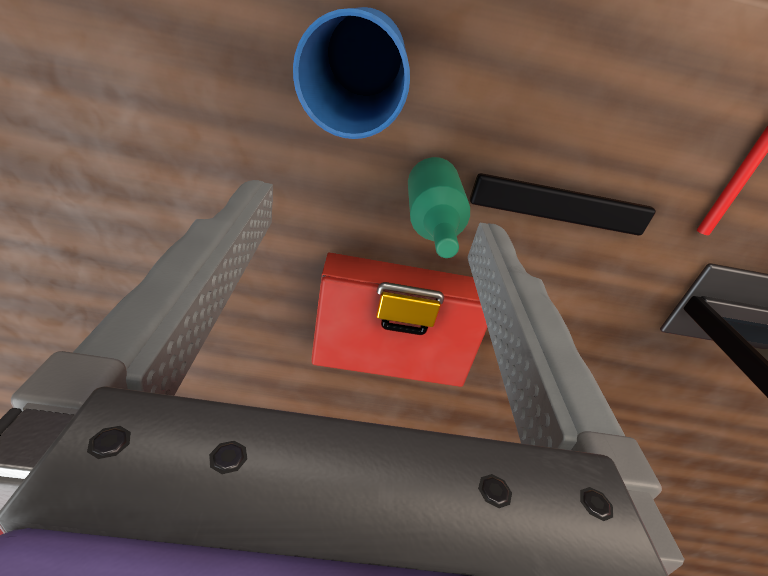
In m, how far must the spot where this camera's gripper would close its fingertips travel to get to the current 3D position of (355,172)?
0.247

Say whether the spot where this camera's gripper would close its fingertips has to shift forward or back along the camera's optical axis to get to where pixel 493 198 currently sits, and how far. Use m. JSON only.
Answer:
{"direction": "forward", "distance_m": 0.230}

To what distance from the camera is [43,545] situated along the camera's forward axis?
0.043 meters

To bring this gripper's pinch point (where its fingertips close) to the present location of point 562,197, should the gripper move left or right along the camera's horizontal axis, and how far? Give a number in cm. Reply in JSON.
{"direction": "right", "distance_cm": 17.3}

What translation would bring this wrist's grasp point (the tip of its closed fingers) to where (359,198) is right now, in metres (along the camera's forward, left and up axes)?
(0.246, 0.021, 0.063)

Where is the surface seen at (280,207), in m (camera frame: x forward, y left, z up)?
(0.419, 0.105, 0.081)

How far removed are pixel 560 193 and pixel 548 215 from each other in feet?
0.076

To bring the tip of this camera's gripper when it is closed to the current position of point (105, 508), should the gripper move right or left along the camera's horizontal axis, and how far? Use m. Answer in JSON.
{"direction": "left", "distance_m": 0.028}

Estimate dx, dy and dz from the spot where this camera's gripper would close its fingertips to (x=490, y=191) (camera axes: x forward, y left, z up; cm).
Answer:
(22.7, -10.4, 6.5)

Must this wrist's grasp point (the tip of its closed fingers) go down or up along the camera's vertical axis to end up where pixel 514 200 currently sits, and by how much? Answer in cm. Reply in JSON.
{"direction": "up", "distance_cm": 5.7}

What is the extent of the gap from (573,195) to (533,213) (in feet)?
0.127

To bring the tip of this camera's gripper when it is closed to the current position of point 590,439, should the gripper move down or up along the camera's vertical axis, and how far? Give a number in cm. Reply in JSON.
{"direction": "down", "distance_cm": 5.6}

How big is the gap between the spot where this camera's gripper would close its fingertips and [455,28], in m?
0.251

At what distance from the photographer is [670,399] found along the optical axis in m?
0.566

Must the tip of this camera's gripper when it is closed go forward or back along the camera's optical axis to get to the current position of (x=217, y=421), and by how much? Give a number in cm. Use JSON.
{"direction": "back", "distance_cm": 10.7}

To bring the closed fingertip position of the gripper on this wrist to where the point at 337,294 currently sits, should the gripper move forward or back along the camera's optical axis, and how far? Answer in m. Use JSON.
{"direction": "forward", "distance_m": 0.248}

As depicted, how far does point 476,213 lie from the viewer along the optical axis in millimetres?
418

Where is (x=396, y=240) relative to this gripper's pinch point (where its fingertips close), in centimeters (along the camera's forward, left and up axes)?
(27.1, -1.7, 2.4)

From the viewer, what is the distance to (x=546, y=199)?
1.299 ft

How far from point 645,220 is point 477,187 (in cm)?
17.1
